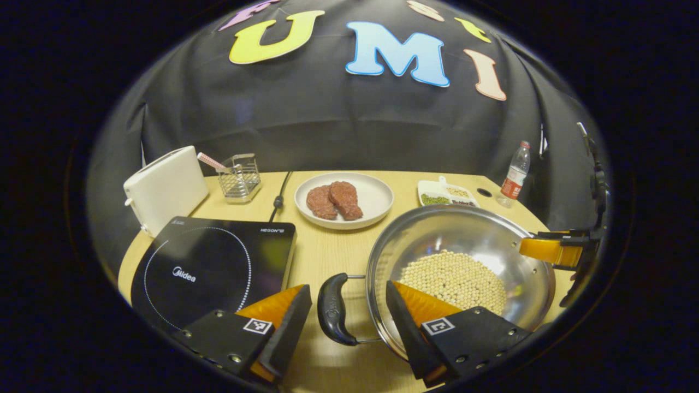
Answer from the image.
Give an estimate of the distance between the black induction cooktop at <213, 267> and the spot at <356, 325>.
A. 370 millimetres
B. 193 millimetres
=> B.
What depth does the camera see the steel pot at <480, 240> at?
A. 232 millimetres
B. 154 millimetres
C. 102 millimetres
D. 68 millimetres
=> A.
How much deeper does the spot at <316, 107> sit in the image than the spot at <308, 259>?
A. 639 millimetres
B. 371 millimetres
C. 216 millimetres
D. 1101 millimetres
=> C.
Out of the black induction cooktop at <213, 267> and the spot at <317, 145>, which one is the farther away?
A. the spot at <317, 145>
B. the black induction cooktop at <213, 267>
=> A.
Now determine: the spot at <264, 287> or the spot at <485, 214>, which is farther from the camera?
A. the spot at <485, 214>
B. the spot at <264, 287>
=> A.
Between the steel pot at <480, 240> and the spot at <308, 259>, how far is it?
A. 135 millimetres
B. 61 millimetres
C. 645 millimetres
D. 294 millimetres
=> D.
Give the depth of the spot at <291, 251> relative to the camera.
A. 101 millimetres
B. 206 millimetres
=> B.
